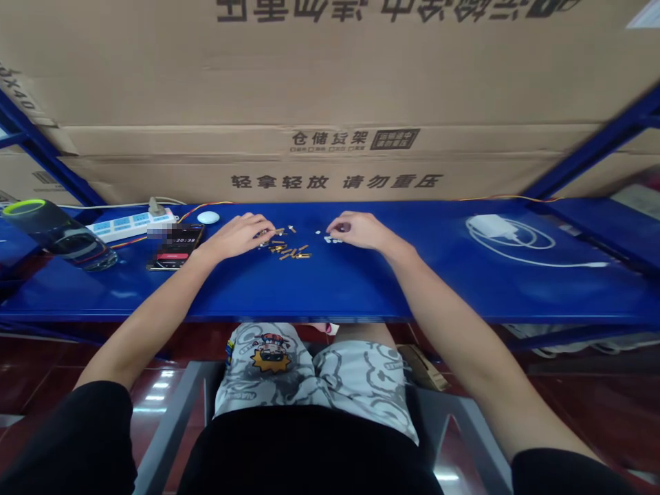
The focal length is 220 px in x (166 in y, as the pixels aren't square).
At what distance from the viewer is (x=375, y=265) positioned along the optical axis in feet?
1.620

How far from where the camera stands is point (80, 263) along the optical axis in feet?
1.057

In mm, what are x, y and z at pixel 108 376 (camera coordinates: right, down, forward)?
(-252, 200, 195)

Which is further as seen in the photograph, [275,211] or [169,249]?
[275,211]

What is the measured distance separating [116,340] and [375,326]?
559 millimetres

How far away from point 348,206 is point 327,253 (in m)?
0.259

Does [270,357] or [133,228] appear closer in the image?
[133,228]

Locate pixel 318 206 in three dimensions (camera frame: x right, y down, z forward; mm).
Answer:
(-34, -152, 622)

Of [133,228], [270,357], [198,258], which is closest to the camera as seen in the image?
[198,258]

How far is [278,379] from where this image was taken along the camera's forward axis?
43.6 centimetres

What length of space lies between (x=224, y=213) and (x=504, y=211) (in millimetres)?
722

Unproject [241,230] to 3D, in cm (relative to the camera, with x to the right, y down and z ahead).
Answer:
(-15.2, -4.1, 35.6)

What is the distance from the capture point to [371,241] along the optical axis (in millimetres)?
399

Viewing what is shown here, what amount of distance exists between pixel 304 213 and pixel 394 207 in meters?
0.261

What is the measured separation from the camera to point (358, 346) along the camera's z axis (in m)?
0.538

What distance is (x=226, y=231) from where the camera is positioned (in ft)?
1.154

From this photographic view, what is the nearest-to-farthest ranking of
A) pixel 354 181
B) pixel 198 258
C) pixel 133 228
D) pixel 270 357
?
pixel 198 258 < pixel 133 228 < pixel 270 357 < pixel 354 181

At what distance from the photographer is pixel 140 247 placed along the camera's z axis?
37.6 cm

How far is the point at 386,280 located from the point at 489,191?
42.5cm

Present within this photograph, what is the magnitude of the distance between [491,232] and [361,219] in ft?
1.046

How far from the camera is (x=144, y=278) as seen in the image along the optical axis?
0.386m

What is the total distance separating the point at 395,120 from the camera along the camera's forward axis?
43.4 cm

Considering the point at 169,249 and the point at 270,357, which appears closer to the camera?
the point at 169,249
